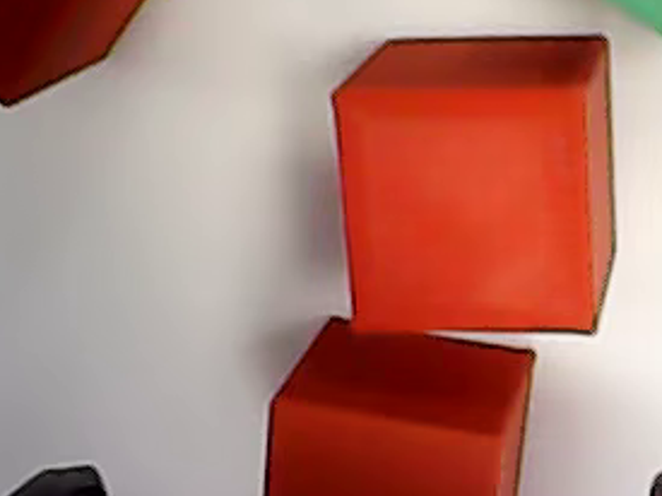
How far are the spot at pixel (557, 44) and the spot at pixel (306, 184) from each other?
(1) 14 millimeters
(2) 29 millimeters
-> (2) 29 millimeters
How far away from the viewer does the spot at pixel (655, 432) sit?
(1) 127 millimeters
(2) 61 millimeters
-> (1) 127 millimeters
Camera distance of the spot at pixel (612, 400)?
(1) 214 millimeters
(2) 127 millimeters
-> (2) 127 millimeters
Order the spot at pixel (557, 44) and the spot at pixel (10, 152) by distance to the camera: which is closest?
(1) the spot at pixel (557, 44)
(2) the spot at pixel (10, 152)
-> (1) the spot at pixel (557, 44)
how far away is the spot at pixel (499, 415) from the spot at pixel (655, 432)
(1) 10 millimeters
(2) 21 millimeters
-> (2) 21 millimeters
dist the spot at pixel (612, 400) to the spot at pixel (343, 280)?
(1) 89 millimeters
(2) 51 millimeters
(3) 29 millimeters
-> (3) 29 millimeters
